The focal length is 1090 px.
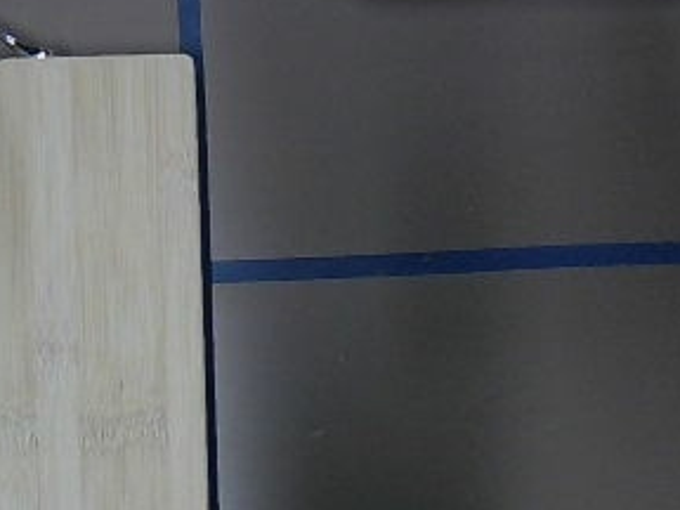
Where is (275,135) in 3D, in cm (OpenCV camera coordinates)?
(-2.9, -5.2, 48.2)

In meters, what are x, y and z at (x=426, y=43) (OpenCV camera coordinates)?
(0.037, -0.092, 0.488)

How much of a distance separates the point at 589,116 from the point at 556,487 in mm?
164

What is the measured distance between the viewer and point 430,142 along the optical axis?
488 millimetres

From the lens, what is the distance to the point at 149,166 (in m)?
0.465

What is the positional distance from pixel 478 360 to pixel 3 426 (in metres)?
0.210

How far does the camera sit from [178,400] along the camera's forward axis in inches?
18.34

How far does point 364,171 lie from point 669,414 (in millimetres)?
173

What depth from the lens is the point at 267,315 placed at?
48.2 cm

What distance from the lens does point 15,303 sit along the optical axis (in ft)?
1.504

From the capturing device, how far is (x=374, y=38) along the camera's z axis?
48.6cm

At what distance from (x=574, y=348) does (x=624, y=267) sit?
4.1 centimetres

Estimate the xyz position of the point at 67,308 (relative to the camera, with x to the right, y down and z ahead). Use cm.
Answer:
(-11.7, 2.3, 46.1)

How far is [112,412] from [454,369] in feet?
0.498

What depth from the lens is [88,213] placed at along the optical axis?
46.2 centimetres

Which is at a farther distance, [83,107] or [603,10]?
[603,10]

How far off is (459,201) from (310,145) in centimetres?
7.0

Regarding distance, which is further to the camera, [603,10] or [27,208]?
[603,10]

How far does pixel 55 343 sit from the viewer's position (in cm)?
46.0

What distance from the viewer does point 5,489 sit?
457mm
